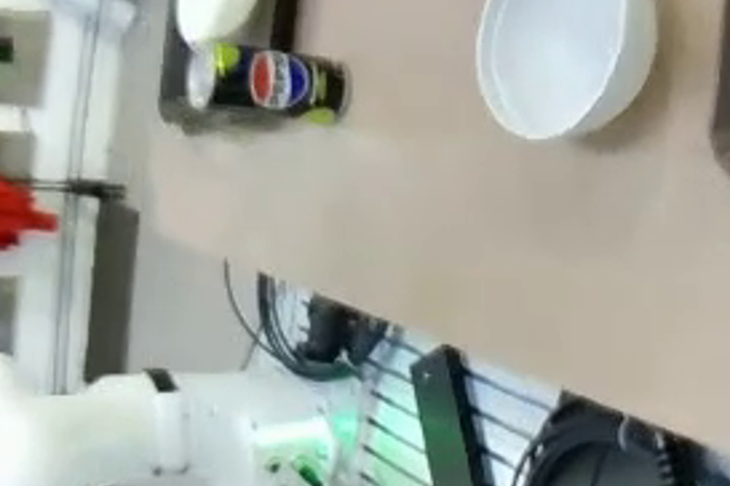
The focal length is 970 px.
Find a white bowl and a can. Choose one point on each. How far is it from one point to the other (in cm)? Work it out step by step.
White bowl: at (568, 17), depth ≈ 52.1 cm
Can: at (236, 81), depth ≈ 68.1 cm
Difference in the image plane ≈ 22.3 cm
Depth difference = 68.1 − 52.1 = 16.0 cm
Distance = √(difference in the image plane² + depth difference²) = √(22.3² + 16.0²) = 27.4 cm
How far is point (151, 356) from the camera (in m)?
3.572
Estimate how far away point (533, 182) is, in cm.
55.8
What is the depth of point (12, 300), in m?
4.027
